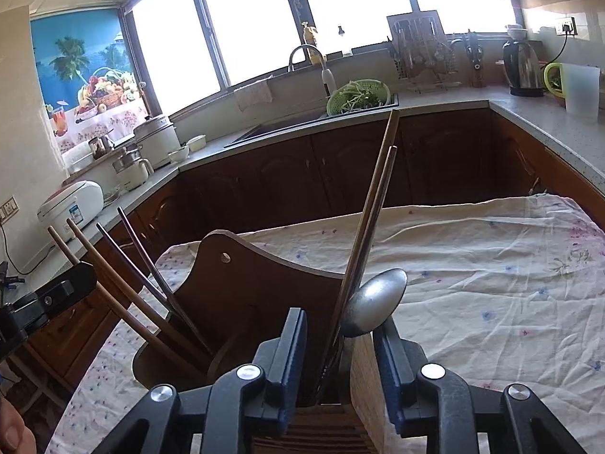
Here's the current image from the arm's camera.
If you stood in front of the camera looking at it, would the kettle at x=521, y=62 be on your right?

No

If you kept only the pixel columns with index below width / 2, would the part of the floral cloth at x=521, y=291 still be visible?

No

